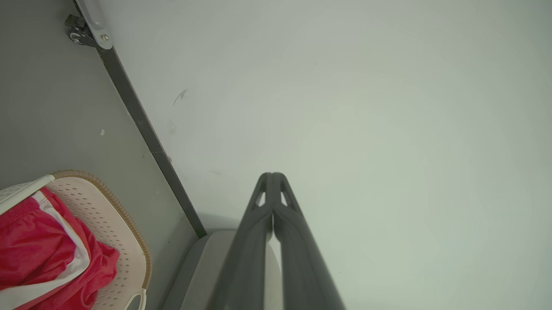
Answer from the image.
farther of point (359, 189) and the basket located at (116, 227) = point (359, 189)
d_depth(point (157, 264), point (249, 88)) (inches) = 4.3
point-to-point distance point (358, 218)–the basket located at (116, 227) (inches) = 27.1
